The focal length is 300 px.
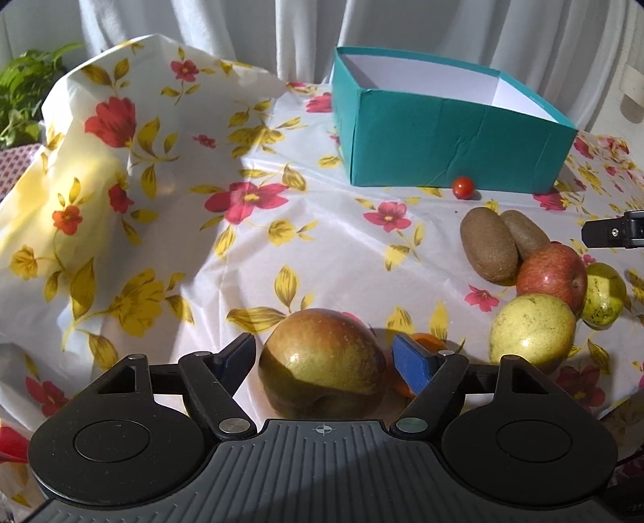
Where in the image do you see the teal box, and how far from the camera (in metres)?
[443, 153], 0.277 metres

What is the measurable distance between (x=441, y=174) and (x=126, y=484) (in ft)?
1.115

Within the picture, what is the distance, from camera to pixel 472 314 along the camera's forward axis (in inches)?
8.49

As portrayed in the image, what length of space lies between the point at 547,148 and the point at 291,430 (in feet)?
1.245

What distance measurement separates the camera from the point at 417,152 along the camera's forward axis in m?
0.276

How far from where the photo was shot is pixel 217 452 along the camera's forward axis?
0.165 ft

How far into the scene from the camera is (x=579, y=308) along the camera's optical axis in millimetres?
172

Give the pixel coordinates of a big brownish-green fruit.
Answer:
(322, 362)

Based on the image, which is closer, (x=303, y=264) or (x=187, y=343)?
(x=187, y=343)

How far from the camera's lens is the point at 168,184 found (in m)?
0.298

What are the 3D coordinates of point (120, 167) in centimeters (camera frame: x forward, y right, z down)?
(24.3, -20.5, -10.1)

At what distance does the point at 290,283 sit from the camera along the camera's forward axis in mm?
236

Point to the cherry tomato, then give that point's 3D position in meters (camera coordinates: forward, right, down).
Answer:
(463,187), at (0.289, 0.150, -0.084)

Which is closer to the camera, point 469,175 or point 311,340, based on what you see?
point 311,340

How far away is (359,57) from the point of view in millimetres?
361

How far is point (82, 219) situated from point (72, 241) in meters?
0.023

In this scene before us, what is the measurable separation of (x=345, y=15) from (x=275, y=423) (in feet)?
1.800

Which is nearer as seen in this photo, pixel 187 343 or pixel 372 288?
pixel 187 343

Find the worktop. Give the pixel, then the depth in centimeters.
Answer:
(322, 250), 25.5 centimeters

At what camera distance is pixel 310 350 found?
12.4 centimetres

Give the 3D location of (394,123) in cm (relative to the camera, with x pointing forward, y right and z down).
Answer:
(25.1, 6.7, -13.2)
